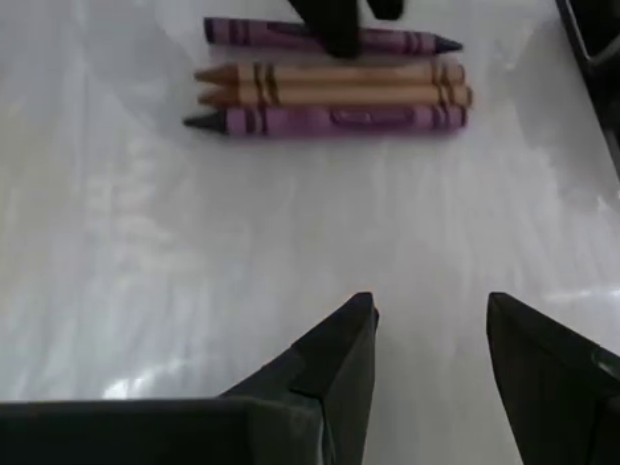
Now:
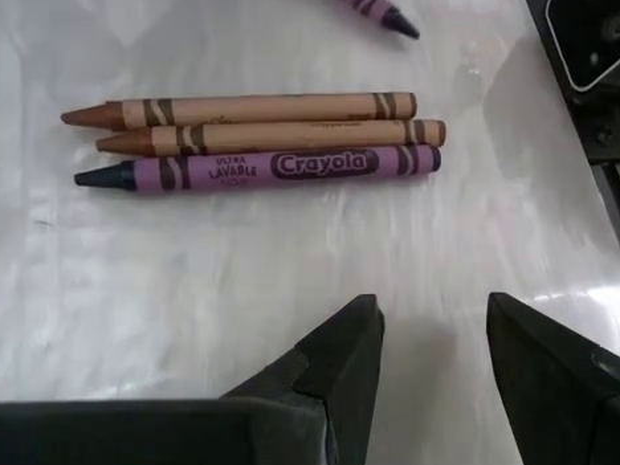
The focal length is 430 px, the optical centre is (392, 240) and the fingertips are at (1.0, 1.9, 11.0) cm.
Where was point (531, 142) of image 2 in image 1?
[551, 113]
